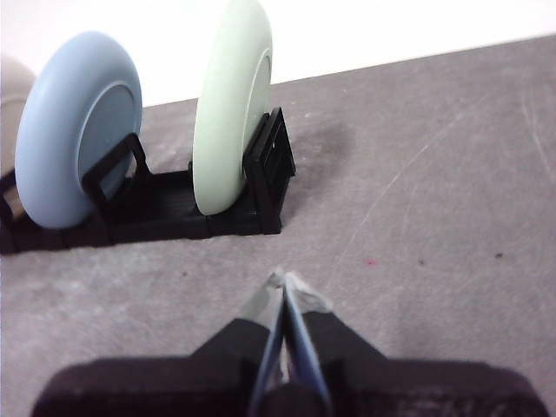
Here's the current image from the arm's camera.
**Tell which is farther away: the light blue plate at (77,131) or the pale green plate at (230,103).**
the light blue plate

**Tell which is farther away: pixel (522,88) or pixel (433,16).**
pixel (433,16)

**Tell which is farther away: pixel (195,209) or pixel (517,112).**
pixel (517,112)

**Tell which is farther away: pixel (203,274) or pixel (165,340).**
pixel (203,274)

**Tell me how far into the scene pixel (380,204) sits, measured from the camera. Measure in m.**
0.364 metres

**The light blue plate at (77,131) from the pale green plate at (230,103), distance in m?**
0.147 metres

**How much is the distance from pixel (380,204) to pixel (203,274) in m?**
0.172 metres

